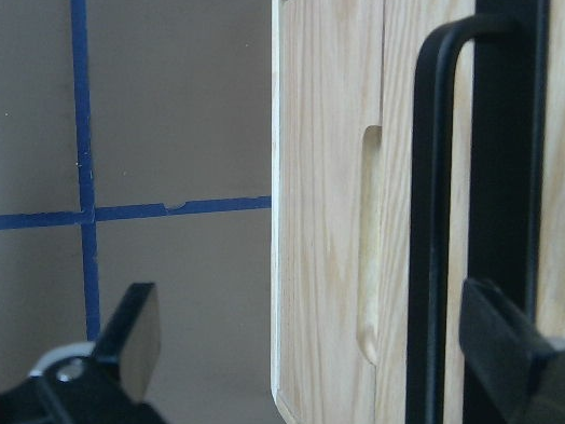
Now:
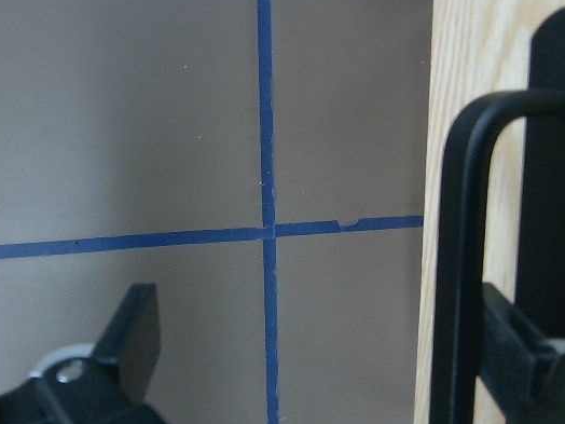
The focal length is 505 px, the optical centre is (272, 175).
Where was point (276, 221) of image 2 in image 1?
[96, 205]
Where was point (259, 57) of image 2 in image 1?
[72, 32]
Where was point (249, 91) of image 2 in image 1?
[62, 66]
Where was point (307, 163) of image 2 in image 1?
[128, 143]
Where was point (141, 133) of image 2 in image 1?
out of view
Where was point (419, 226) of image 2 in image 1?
[249, 209]
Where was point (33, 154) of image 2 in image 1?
out of view
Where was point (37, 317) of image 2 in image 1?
out of view
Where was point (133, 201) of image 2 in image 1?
out of view
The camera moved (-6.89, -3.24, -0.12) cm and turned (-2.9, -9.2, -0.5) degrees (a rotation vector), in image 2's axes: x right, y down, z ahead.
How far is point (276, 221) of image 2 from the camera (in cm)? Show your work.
Same point in image 1: (96, 205)
Lens distortion: small
With the camera's turn undone = (96, 205) rotated by (2.9, 9.2, 0.5) degrees = (183, 178)
Shift in x = 183 - 276 = -93 px
Pixels from centre = 183 - 272 = -89 px
Depth = (focal length * move right - pixels from centre * move ahead) / shift = (505 * (-6.89) - (-89) * (-0.12)) / (-93) = (-3479.45 - 10.68) / (-93) = -3490.13 / (-93) = 37.5 cm
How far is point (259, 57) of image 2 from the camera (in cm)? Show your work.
Same point in image 1: (72, 32)
Lens distortion: small
With the camera's turn undone = (72, 32) rotated by (2.9, 9.2, 0.5) degrees = (160, 10)
Shift in x = 160 - 259 = -99 px
Pixels from centre = 160 - 272 = -112 px
Depth = (focal length * move right - pixels from centre * move ahead) / shift = (505 * (-6.89) - (-112) * (-0.12)) / (-99) = (-3479.45 - 13.44) / (-99) = -3492.89 / (-99) = 35.3 cm
